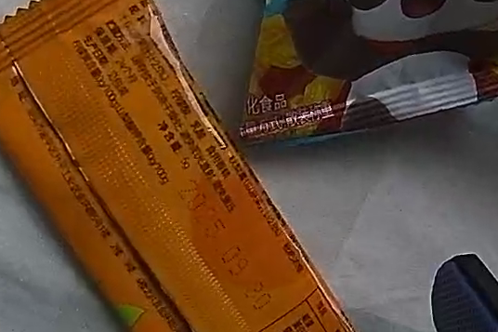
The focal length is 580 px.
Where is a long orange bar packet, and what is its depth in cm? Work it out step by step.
Pixel: (83, 87)
Opposite edges: (95, 281), (256, 177)
Size in pixels = √((256 - 95)² + (281 - 177)²) = 192 px
Physical size ≈ 4.1 cm
Depth = focal length · physical size / size in pixels = 580 · 4.1 / 192 = 12.4 cm
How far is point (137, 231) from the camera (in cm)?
11.6
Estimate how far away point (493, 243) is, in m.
0.142
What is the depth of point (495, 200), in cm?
14.3
